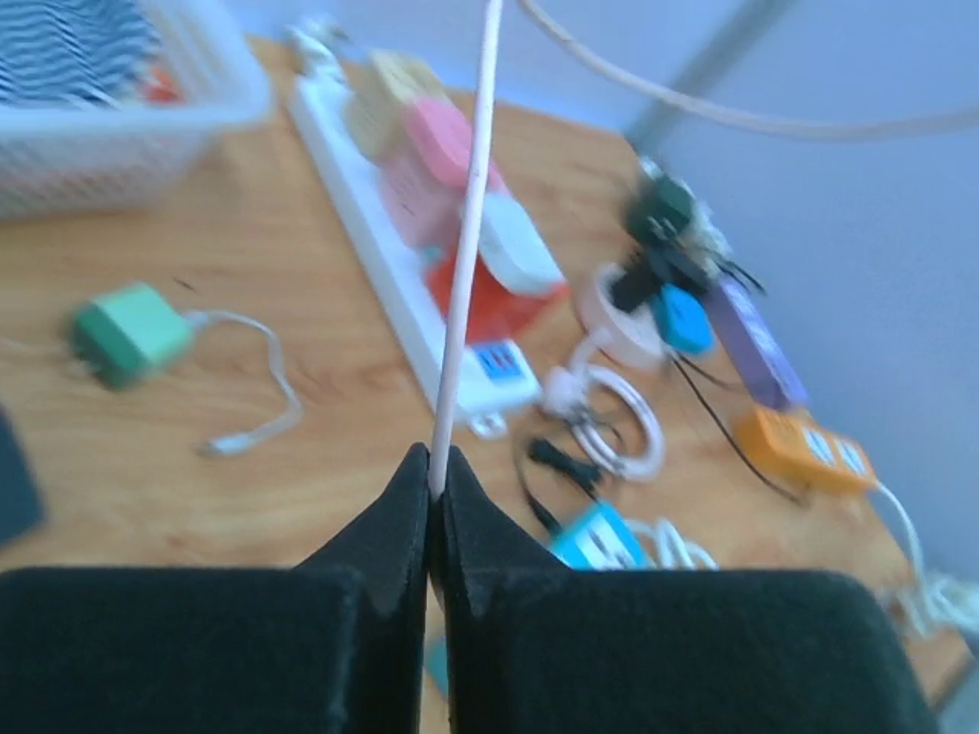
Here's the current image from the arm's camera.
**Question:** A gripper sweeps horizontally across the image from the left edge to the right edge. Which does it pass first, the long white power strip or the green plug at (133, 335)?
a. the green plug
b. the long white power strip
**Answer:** a. the green plug

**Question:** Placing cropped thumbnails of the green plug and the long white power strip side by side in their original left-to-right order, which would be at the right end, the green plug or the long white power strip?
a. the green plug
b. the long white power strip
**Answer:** b. the long white power strip

